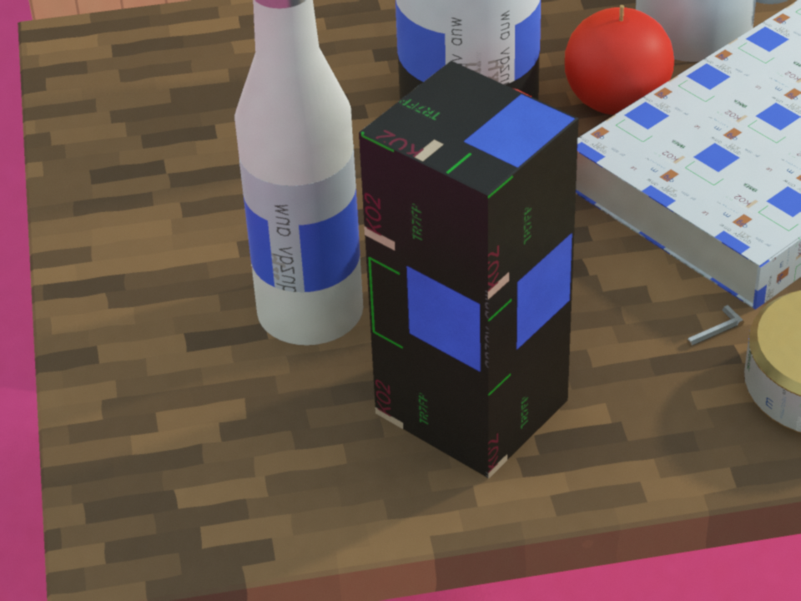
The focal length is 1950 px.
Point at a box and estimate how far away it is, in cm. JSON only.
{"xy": [470, 263], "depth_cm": 90.7}
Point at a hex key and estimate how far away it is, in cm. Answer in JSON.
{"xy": [718, 328], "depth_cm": 107.0}
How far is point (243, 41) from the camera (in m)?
1.287
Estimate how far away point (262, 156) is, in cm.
99.0
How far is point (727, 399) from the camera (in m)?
1.037
